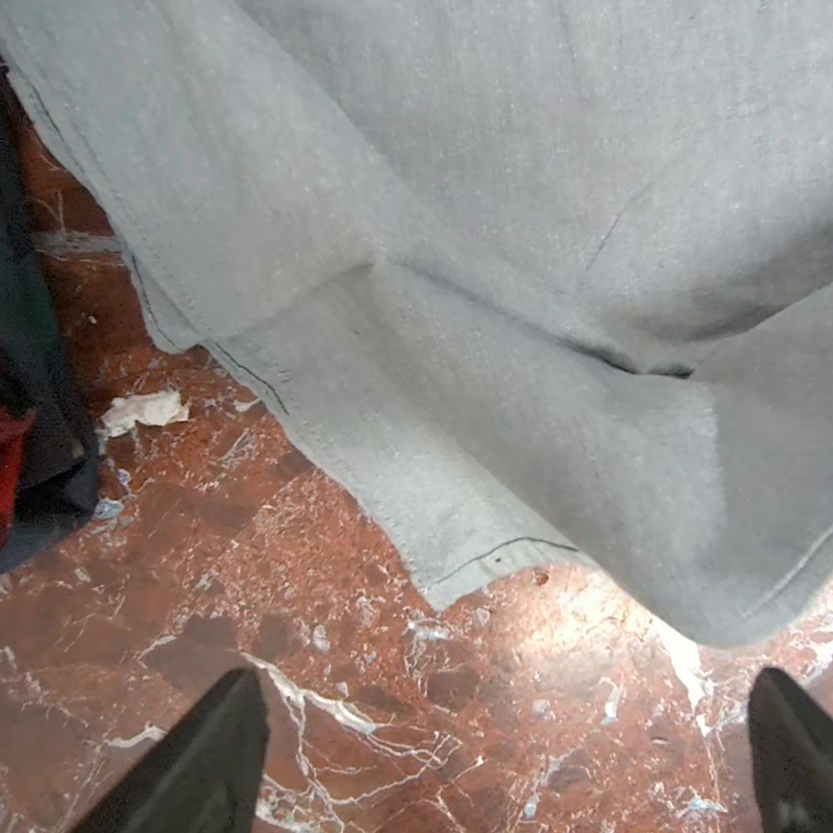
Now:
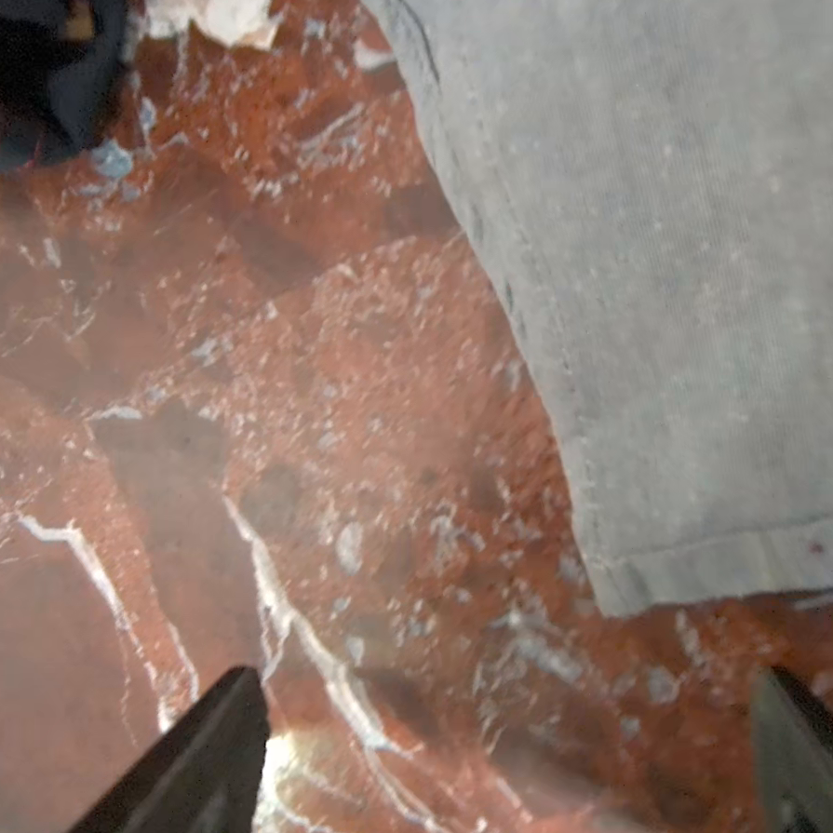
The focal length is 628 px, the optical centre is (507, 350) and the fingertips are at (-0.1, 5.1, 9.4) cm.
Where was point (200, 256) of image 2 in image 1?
[182, 535]
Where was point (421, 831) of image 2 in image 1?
[411, 758]
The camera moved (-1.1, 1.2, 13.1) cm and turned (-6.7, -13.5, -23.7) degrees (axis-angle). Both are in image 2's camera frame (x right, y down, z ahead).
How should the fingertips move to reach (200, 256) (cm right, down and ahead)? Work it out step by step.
Same point in image 1: (182, 535)
Lens distortion: small
With the camera's turn undone = (182, 535) rotated by (6.7, 13.5, 23.7) degrees = (326, 345)
Disparity in x = 326 - 200 = 126 px
Pixels from centre = 326 - 507 = -181 px
Depth = (focal length * move right - pixels from centre * move ahead) / disparity = (628 * (-1.1) - (-181) * 13.1) / 126 = (-690.8 - (-2371.1)) / 126 = 1680.3 / 126 = 13.3 cm
Right of the camera = (x - centre x) * depth / focal length = (200 - 507) * 13.3 / 628 = -6.5 cm
Down from the camera = (y - centre y) * depth / focal length = (256 - 350) * 13.3 / 628 = -2.0 cm
From the fingertips = (right, down, depth) - fingertips = (-6.5, -2.0, 13.3) - (-0.1, 5.1, 9.4) = (-6.4, -7.1, 3.9) cm
Would the fingertips close on that exact spot? no
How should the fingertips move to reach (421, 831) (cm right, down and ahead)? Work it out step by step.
Same point in image 1: (411, 758)
Lens distortion: small
With the camera's turn undone = (411, 758) rotated by (6.7, 13.5, 23.7) degrees = (430, 614)
Disparity in y = 614 - 831 = -217 px
Pixels from centre = 614 - 350 = 264 px
Depth = (focal length * move down - pixels from centre * move ahead) / disparity = (628 * 1.2 - 264 * 13.1) / (-217) = (753.6 - 3458.4) / (-217) = -2704.8 / (-217) = 12.5 cm
Right of the camera ≈ -1.7 cm
Down from the camera ≈ 9.0 cm
From the fingertips = (right, down, depth) - fingertips = (-1.7, 9.0, 12.5) - (-0.1, 5.1, 9.4) = (-1.6, 3.9, 3.1) cm
Would the fingertips close on that exact spot? no
